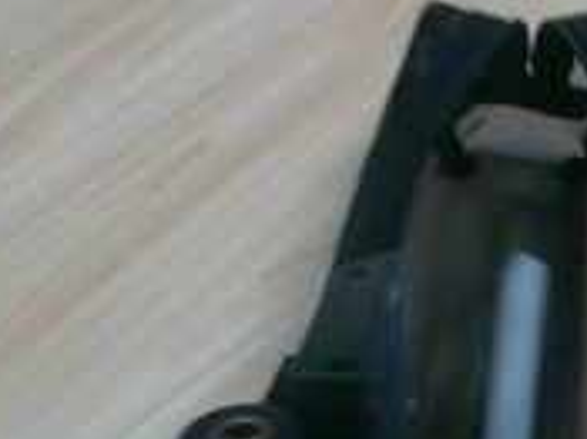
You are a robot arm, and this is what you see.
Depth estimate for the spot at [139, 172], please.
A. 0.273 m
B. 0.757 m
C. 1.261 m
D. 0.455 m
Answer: A.
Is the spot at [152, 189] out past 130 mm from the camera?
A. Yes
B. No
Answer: A.
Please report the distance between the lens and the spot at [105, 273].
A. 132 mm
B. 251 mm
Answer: B.
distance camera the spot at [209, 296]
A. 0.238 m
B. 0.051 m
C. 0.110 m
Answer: A.
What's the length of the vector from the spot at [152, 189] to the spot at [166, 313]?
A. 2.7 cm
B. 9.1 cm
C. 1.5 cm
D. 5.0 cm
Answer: D.
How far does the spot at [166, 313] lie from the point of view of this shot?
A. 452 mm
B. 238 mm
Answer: B.
